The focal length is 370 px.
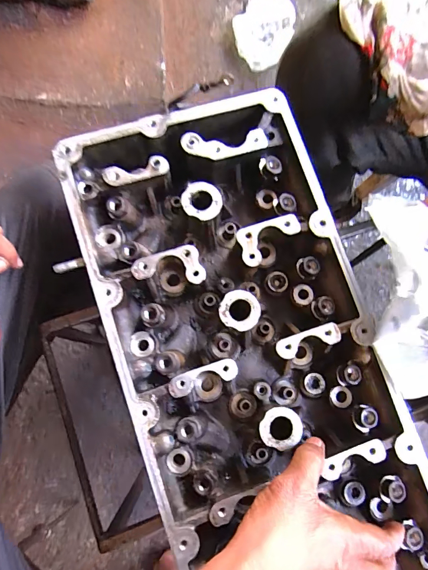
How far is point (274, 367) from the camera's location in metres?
0.354

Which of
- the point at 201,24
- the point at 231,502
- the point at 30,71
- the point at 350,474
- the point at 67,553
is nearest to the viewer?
the point at 231,502

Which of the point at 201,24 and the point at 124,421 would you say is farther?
the point at 201,24

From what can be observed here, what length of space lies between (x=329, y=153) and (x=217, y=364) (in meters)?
0.294

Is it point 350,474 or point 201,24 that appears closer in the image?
point 350,474

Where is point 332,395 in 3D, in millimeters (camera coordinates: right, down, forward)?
(114, 106, 339)

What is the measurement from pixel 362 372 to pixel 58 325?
331 millimetres

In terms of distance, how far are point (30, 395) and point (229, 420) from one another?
24.70 inches

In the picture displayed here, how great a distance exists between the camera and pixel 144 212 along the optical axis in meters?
0.387

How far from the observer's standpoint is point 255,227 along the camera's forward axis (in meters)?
0.338

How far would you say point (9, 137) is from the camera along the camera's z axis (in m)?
0.941

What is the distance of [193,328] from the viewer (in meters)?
0.362

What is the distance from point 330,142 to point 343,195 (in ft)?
0.879

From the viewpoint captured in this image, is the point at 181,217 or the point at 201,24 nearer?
the point at 181,217

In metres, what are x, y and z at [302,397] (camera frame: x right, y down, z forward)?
(0.088, 0.111, 0.349)

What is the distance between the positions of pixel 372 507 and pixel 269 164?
13.23 inches

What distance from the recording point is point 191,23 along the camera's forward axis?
3.653ft

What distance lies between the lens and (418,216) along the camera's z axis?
0.813 feet

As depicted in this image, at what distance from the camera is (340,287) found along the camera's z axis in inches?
13.82

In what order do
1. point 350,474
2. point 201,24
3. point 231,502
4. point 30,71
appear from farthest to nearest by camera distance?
point 201,24, point 30,71, point 350,474, point 231,502

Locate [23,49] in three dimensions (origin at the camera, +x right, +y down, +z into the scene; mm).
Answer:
(-454, -561, 968)

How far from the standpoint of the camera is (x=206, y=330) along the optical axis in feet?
1.182

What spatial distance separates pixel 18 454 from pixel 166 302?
64.8cm
